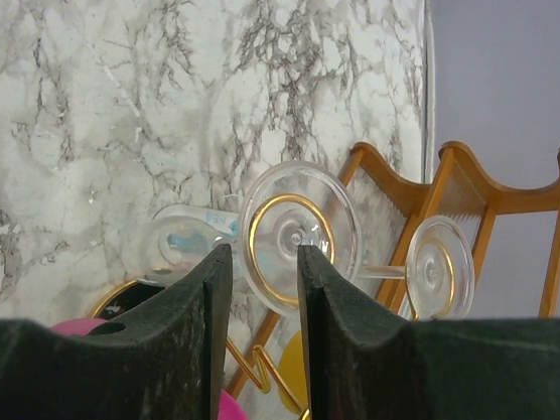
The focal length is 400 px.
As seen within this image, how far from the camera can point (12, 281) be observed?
14.25 inches

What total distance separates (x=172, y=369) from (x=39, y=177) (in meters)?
0.386

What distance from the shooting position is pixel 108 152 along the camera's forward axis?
0.422 meters

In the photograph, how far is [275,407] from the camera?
514 mm

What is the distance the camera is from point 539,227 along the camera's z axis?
1.940ft

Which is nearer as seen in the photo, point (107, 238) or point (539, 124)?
point (107, 238)

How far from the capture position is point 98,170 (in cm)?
41.4

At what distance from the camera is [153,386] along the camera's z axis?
58 millimetres

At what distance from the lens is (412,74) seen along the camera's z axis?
771 millimetres

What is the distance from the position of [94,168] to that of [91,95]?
7.9 centimetres

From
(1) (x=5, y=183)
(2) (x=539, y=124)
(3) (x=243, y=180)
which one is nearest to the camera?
(1) (x=5, y=183)

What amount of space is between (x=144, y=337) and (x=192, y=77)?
468mm

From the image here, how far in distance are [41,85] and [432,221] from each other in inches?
15.13

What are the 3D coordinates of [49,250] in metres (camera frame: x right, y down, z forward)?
(-0.222, 0.039, 0.382)

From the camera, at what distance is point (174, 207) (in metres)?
0.456

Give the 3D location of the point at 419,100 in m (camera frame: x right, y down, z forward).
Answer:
(0.277, -0.218, 0.777)

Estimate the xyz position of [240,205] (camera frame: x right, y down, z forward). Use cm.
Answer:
(-5.1, -0.5, 51.1)

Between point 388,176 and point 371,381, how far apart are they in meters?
0.620

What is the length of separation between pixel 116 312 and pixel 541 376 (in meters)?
0.414

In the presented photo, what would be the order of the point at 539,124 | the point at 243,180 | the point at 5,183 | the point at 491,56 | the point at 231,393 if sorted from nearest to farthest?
the point at 5,183 → the point at 231,393 → the point at 243,180 → the point at 539,124 → the point at 491,56

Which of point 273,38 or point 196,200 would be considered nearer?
point 196,200

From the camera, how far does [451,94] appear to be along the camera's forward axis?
2.574 ft

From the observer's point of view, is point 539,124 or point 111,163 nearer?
point 111,163
